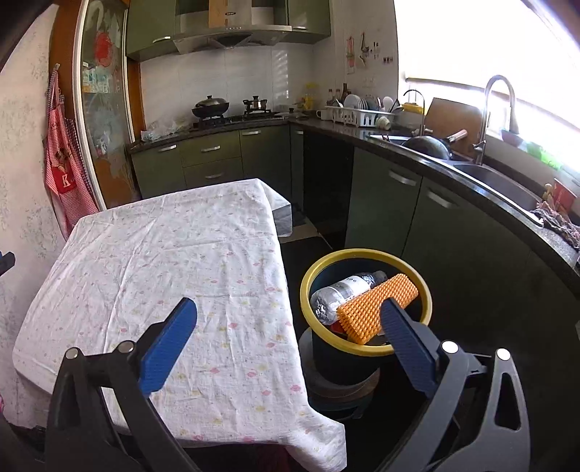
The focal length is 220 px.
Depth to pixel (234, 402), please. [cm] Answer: 16.6 centimeters.
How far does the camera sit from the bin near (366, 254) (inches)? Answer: 16.1 inches.
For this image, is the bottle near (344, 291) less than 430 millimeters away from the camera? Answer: Yes.
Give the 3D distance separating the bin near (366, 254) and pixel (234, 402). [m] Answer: 0.339 meters.
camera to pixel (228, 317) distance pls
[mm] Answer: 251 millimeters.
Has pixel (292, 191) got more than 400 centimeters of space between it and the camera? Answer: No.
